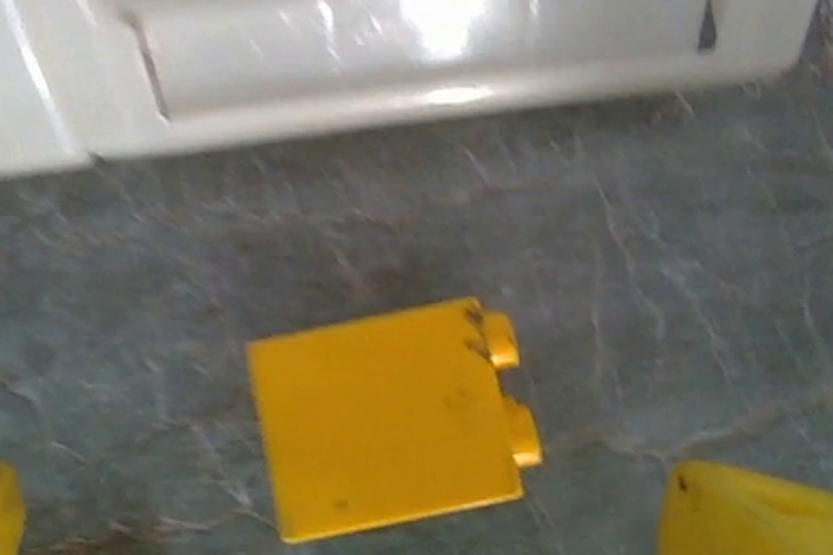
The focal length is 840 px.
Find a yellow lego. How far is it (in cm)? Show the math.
Location: (385, 417)
Endpoints: (263, 445), (510, 394)
Size in the image = √((510 − 263)² + (445 − 394)²) = 252 px
Physical size ≈ 4.0 cm
Depth = focal length × physical size / size in the image = 840 × 4.0 / 252 = 13.3 cm
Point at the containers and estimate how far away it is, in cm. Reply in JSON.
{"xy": [417, 28], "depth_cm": 12.6}
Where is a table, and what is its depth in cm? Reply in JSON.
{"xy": [759, 240], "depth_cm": 16.2}
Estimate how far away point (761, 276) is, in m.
0.161
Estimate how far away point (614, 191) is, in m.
0.166
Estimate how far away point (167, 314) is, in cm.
16.8
